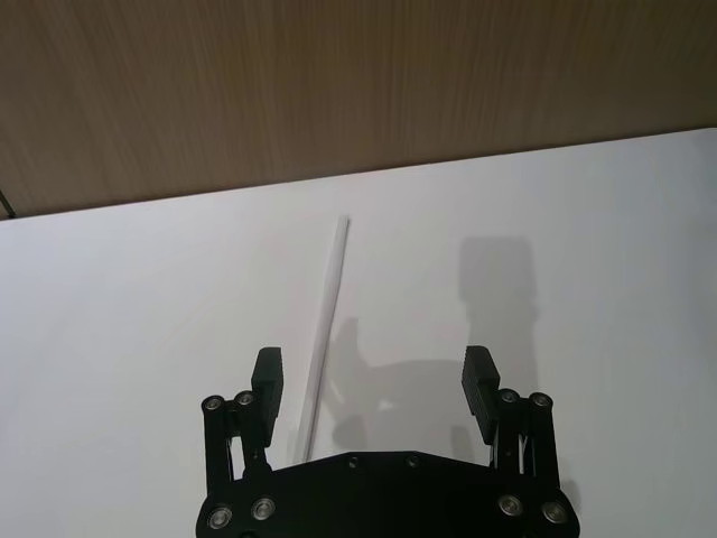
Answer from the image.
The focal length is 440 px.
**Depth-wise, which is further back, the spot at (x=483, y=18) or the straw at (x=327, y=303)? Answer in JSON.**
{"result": "spot at (x=483, y=18)"}

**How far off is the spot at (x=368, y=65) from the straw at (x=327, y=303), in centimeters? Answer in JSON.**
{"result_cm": 20.6}

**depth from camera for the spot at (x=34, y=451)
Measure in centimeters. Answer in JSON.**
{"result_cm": 21.8}

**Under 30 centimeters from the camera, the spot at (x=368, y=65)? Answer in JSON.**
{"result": false}

